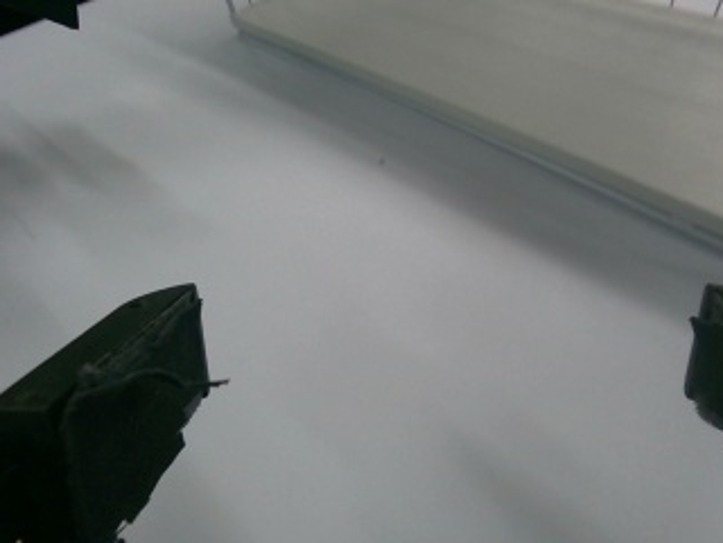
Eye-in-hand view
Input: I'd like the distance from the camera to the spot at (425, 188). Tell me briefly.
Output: Estimated at 0.24 metres.
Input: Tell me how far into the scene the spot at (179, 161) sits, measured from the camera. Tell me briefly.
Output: 0.29 metres or so.
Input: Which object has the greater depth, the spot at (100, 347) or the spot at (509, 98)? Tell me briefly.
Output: The spot at (509, 98), I'd say.
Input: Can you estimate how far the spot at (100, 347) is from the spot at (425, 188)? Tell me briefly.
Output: Straight line: 0.19 metres.
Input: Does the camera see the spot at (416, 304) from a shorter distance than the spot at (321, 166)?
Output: Yes
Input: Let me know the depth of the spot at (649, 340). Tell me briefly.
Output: Around 0.17 metres.
